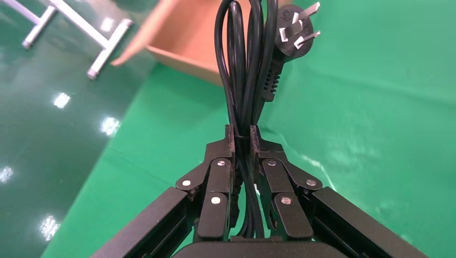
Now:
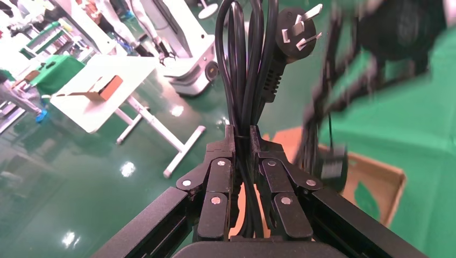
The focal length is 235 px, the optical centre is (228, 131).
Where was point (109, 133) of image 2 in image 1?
[11, 36]
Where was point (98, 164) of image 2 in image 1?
[4, 73]
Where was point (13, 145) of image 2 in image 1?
out of view
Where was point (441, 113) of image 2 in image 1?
out of view
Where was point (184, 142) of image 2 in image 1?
[108, 38]
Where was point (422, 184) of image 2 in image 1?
out of view
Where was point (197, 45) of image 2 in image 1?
out of view
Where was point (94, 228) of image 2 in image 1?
[15, 139]
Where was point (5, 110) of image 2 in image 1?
out of view
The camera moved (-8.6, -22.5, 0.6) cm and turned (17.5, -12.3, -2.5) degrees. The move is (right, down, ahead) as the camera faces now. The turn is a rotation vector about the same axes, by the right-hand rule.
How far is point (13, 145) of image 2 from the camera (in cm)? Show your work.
In image 1: out of view, so can't triangulate
Depth by eye: about 370.6 cm
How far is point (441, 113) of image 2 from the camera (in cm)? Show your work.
In image 1: out of view, so can't triangulate
Depth by eye: about 47.4 cm
